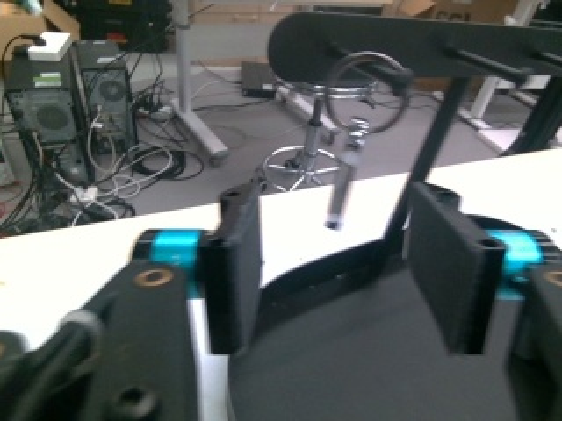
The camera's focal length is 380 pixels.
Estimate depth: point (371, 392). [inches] Close to 9.1 inches.
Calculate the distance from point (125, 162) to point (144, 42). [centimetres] The distance is about 124.7 centimetres.
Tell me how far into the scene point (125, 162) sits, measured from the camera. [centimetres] Close to 145.6 centimetres.
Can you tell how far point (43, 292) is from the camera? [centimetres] It's roughly 26.7 centimetres from the lens.
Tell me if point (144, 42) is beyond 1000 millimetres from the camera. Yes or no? yes
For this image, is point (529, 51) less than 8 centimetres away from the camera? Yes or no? no
